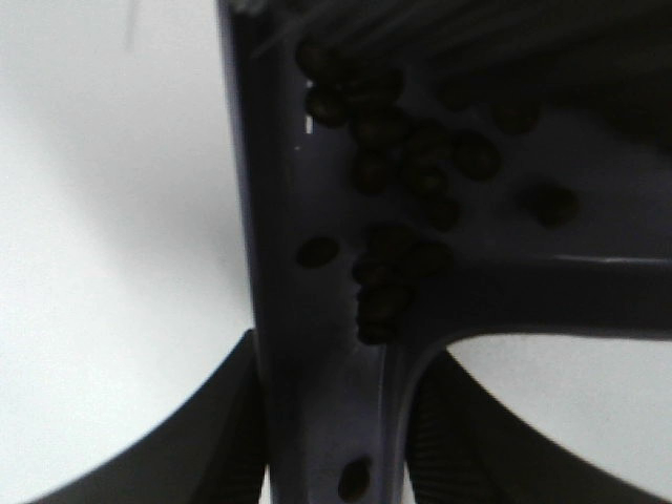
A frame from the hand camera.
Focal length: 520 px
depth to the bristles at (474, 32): 10.4 cm
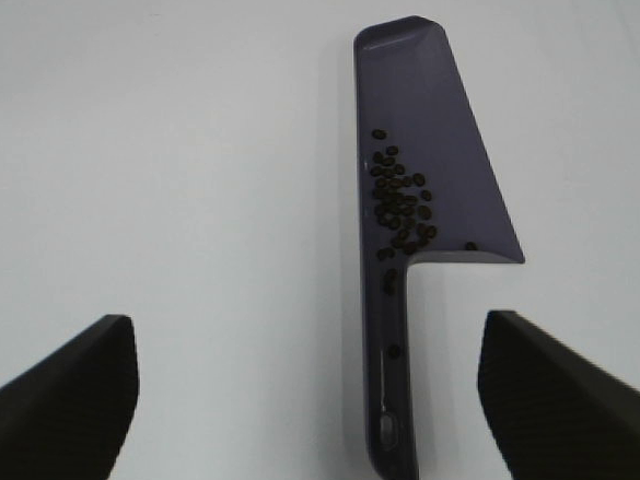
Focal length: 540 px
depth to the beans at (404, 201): 42.3 cm
